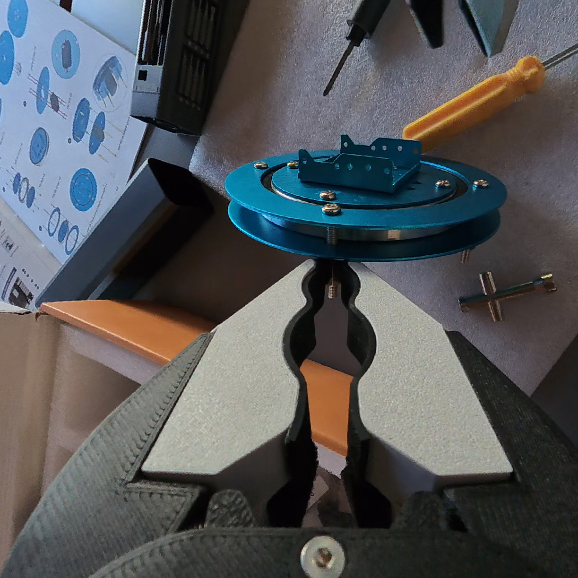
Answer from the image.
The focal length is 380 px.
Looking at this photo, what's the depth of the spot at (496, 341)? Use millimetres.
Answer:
190
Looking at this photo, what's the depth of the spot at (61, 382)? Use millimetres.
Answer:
277
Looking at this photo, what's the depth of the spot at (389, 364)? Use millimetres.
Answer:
83
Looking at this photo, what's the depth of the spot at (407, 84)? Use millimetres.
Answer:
212
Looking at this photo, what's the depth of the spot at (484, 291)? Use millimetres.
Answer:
186
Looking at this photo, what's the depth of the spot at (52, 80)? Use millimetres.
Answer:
396
